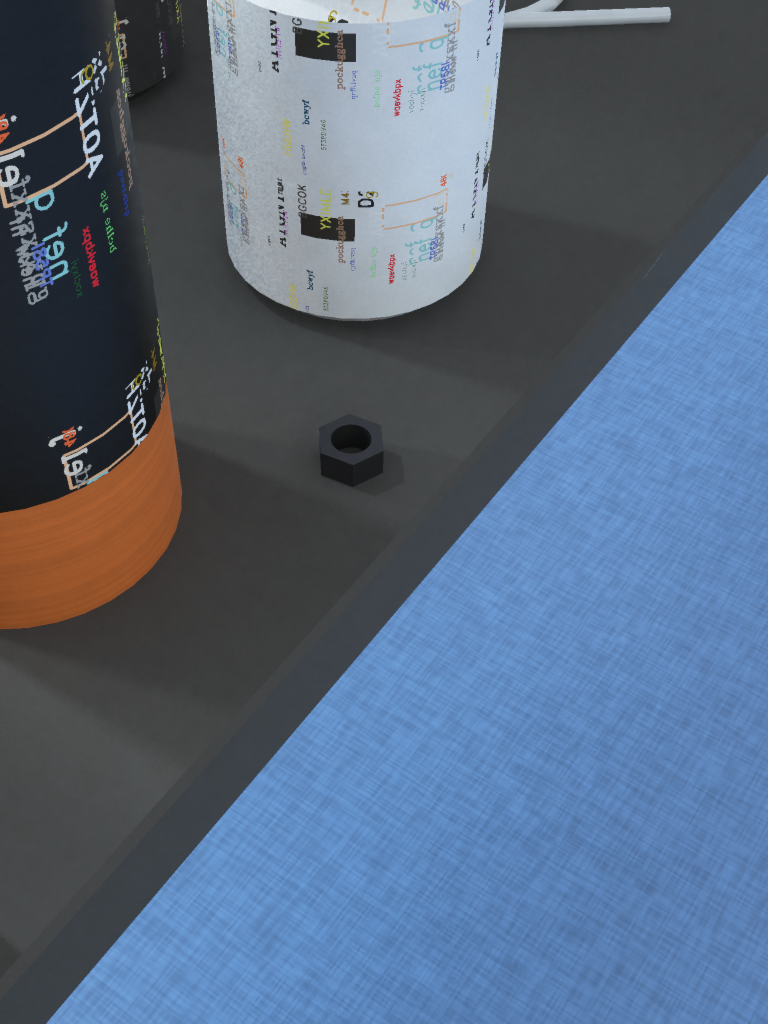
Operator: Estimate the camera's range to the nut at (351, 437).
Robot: Depth: 13.4 inches.
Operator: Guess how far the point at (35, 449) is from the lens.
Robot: 10.4 inches, roughly.
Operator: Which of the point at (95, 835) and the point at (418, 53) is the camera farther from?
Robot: The more distant is the point at (418, 53).
